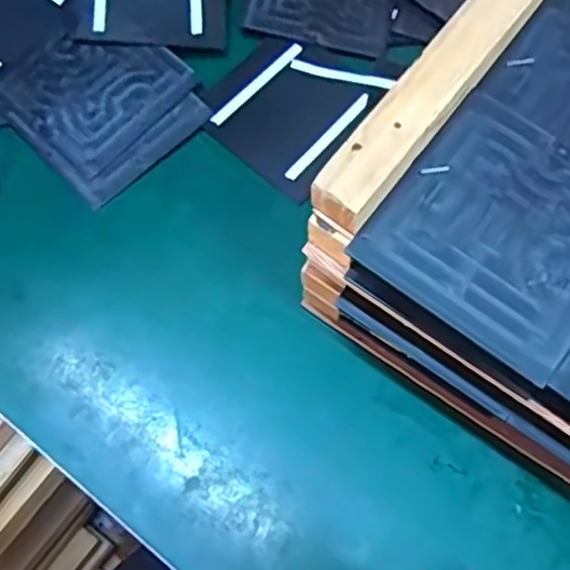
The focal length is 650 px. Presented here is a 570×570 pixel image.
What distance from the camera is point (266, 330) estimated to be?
30.0cm

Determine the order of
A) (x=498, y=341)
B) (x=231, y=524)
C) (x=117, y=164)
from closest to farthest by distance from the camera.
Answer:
(x=498, y=341)
(x=231, y=524)
(x=117, y=164)

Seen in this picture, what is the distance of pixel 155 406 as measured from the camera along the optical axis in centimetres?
28.8

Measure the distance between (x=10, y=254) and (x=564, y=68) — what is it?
0.830 feet

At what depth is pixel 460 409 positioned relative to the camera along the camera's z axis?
28.2 centimetres

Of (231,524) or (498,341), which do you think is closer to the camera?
(498,341)

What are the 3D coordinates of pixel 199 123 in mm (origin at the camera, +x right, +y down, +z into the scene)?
(-43, -81, 346)

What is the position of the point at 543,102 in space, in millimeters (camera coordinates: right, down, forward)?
(94, -65, 243)

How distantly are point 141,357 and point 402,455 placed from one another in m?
0.125

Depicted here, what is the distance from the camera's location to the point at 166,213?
32.7 cm

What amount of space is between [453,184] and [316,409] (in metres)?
0.114

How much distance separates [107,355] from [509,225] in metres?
0.181

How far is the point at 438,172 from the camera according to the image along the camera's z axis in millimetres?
233

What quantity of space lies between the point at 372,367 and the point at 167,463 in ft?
0.329

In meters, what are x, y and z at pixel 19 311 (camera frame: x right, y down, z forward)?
(-0.123, 0.013, 0.308)

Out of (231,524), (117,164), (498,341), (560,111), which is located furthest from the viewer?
(117,164)

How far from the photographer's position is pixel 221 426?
284 mm

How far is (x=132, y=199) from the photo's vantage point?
33.0 centimetres

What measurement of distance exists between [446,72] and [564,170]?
5.3 cm

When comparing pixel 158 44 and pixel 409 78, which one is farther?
pixel 158 44

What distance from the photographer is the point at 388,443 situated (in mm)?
280

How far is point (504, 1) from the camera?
244 millimetres

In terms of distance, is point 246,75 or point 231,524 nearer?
point 231,524
